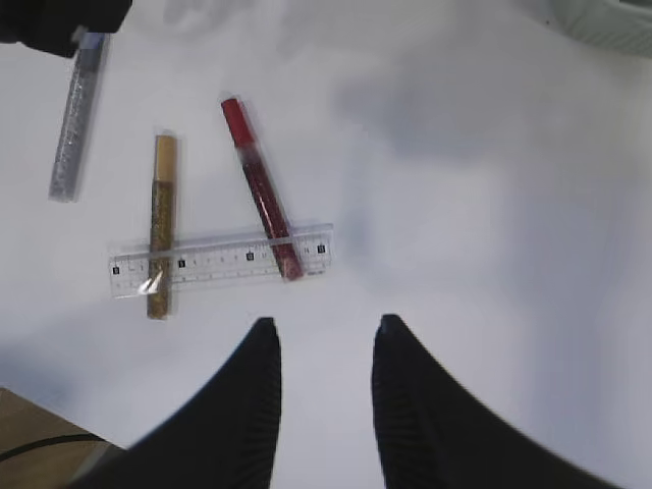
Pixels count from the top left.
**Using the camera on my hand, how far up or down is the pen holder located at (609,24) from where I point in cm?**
Roughly 6.0 cm up.

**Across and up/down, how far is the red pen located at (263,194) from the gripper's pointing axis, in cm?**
Move the gripper 3.7 cm left and 4.8 cm down.

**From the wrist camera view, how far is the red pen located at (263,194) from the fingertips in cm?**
Roughly 22.7 cm.

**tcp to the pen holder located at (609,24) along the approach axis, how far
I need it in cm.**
Roughly 16.4 cm ahead of the tips.

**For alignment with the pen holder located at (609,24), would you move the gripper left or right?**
Looks like right.

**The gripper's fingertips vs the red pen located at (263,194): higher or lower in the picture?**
In the picture, the gripper's fingertips appear lower than the red pen located at (263,194).

